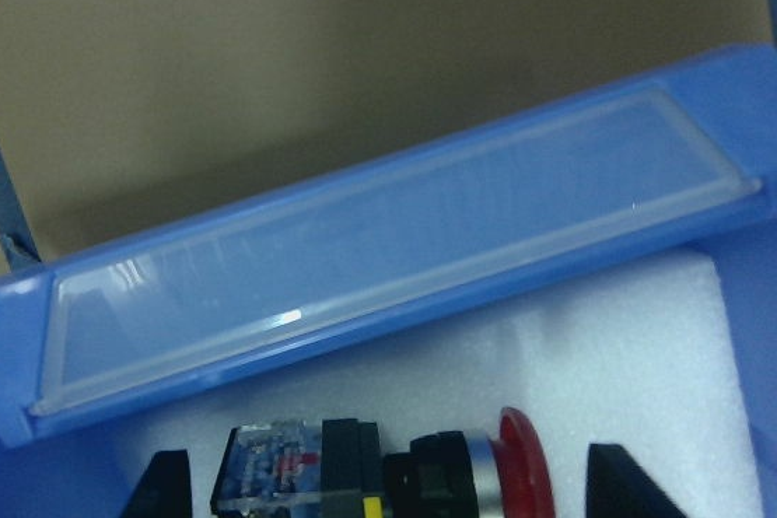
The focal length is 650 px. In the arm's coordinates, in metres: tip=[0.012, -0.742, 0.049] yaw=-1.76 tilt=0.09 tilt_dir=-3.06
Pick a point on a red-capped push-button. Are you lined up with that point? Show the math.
Red-capped push-button: pixel (441, 508)
Spot straight below the gripper: (383, 463)
Error right in the picture: about 0.012 m
Error up in the picture: about -0.003 m
Picture right, in the arm's axes = (cos(yaw), sin(yaw)) = (cos(-1.76), sin(-1.76)) = (-0.188, -0.982)
Picture up, in the arm's axes = (-sin(yaw), cos(yaw)) = (0.982, -0.188)
Move = error right * picture right + error up * picture up = 0.012 * (-0.188, -0.982) + (-0.003) * (0.982, -0.188) = (-0.005, -0.011) m
Target = tip + move = (0.012, -0.742) + (-0.005, -0.011) = (0.007, -0.753) m
Length of the move = sqrt((-0.005)^2 + (-0.011)^2) = 0.012 m
Lined up (within 0.02 m)? 0.012 < 0.02, so yes
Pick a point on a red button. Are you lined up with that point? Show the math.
Red button: pixel (517, 503)
Spot straight below the gripper: (383, 463)
Error right in the picture: about 0.029 m
Error up in the picture: about -0.003 m
Picture right, in the arm's axes = (cos(yaw), sin(yaw)) = (cos(-1.76), sin(-1.76)) = (-0.188, -0.982)
Picture up, in the arm's axes = (-sin(yaw), cos(yaw)) = (0.982, -0.188)
Move = error right * picture right + error up * picture up = 0.029 * (-0.188, -0.982) + (-0.003) * (0.982, -0.188) = (-0.008, -0.028) m
Target = tip + move = (0.012, -0.742) + (-0.008, -0.028) = (0.004, -0.770) m
Length of the move = sqrt((-0.008)^2 + (-0.028)^2) = 0.029 m
Lined up (within 0.02 m)? 0.029 >= 0.02, so no
